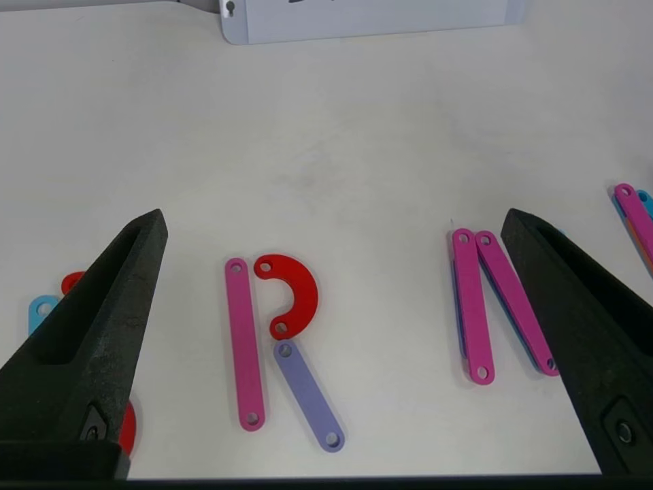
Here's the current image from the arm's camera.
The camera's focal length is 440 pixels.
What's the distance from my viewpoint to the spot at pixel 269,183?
38.9 cm.
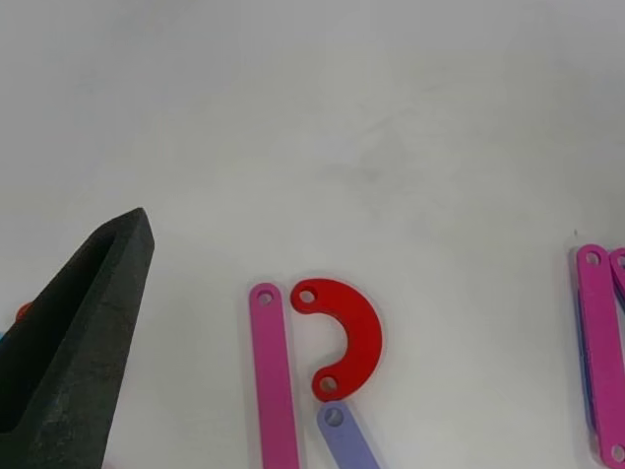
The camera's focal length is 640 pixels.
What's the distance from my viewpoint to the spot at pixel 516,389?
34.6 cm.
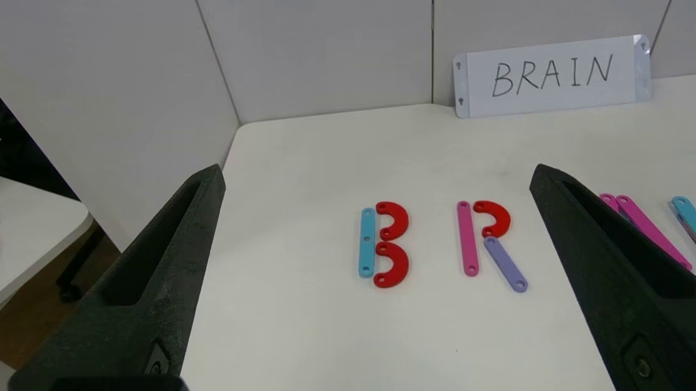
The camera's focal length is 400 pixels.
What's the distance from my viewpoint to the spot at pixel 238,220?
63.6 cm.
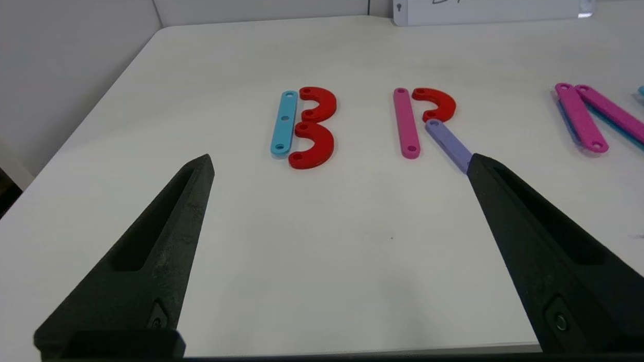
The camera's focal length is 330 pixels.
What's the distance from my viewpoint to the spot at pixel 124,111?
42.4 cm.
